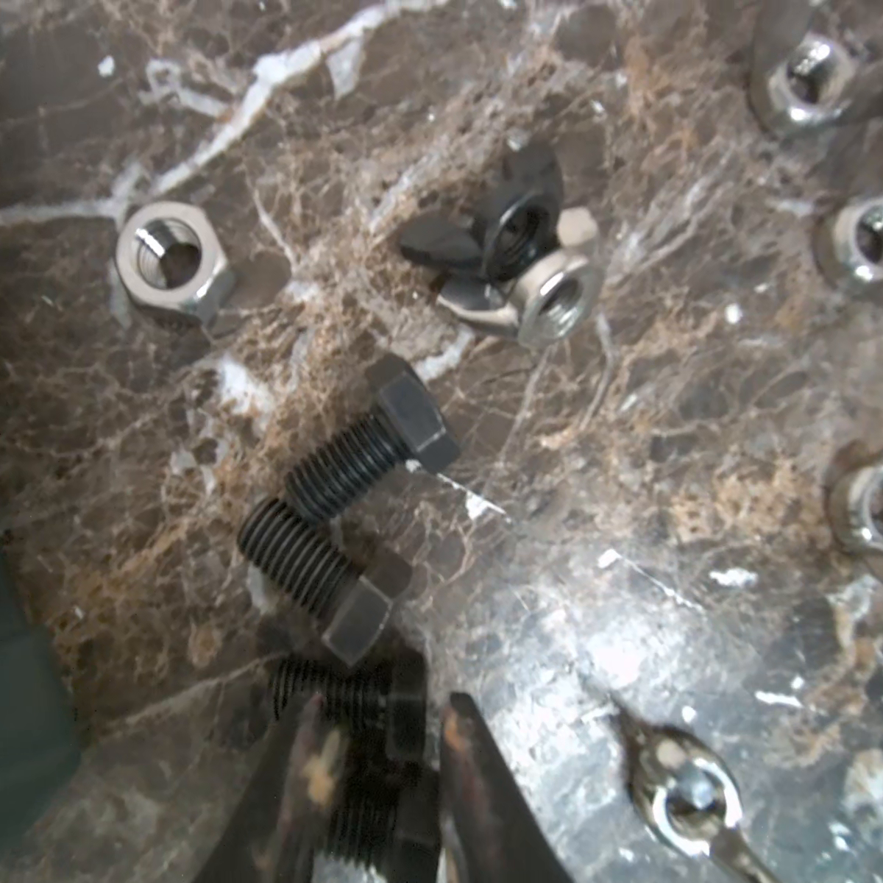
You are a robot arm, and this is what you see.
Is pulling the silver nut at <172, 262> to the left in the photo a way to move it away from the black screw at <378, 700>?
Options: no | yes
yes
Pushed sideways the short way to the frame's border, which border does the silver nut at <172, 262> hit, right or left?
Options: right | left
left
